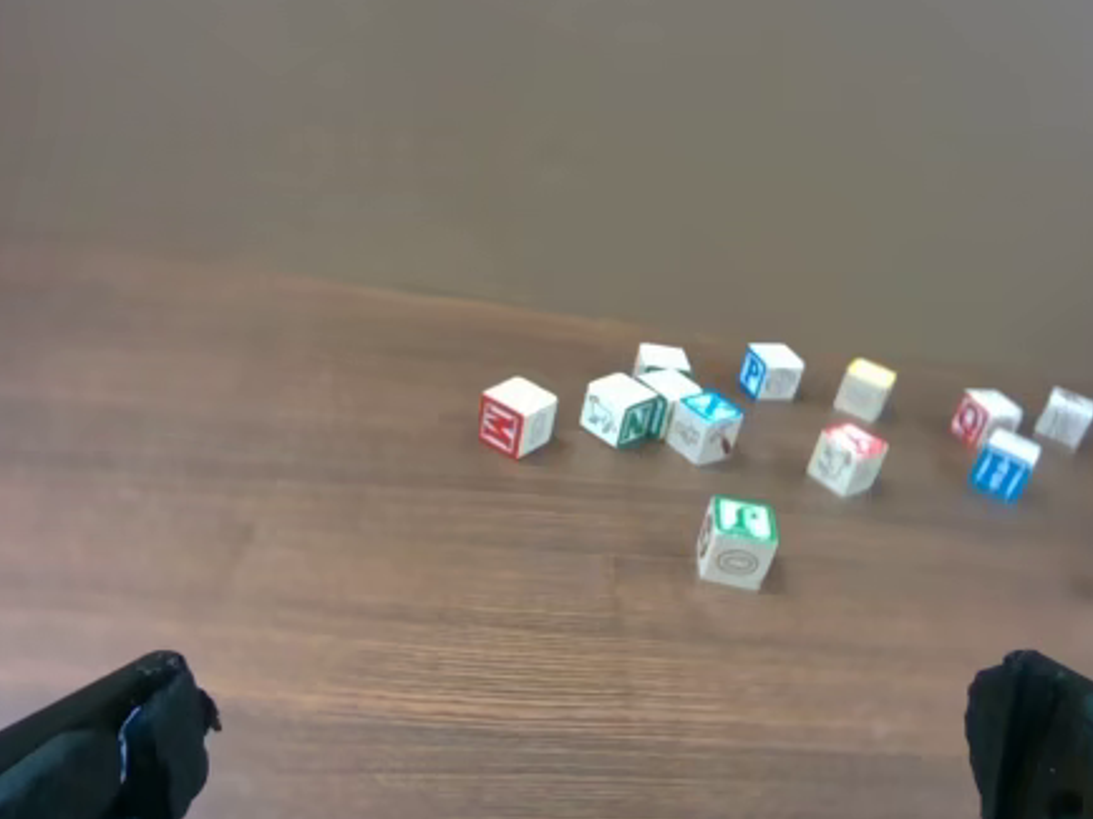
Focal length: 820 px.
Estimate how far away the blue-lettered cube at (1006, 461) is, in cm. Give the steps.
Physical size ≈ 4.1 cm
Edge pixels: (991, 496), (1018, 436)
Apparent size = sqrt((1018 - 991)^2 + (496 - 436)^2) = 66 px
Depth = focal length * physical size / apparent size = 820 * 4.1 / 66 = 50.9 cm
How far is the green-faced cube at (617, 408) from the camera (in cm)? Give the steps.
Physical size ≈ 4.5 cm
Edge pixels: (588, 394), (655, 428)
Apparent size = sqrt((655 - 588)^2 + (428 - 394)^2) = 75 px
Depth = focal length * physical size / apparent size = 820 * 4.5 / 75 = 49.2 cm
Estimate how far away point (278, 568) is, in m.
0.343
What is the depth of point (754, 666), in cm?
34.6
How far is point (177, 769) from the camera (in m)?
0.090
